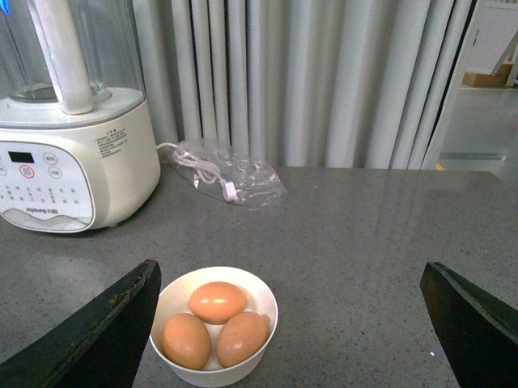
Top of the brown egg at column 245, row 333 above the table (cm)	4.4
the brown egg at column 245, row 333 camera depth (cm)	28.1
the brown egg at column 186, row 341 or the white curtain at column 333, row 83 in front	brown egg
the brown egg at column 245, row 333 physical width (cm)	3.6
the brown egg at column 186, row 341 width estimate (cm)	4.4
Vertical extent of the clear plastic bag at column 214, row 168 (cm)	5.5
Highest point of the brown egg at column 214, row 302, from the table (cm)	4.3
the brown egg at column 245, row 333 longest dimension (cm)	5.3
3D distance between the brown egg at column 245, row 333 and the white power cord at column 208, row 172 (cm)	36.1
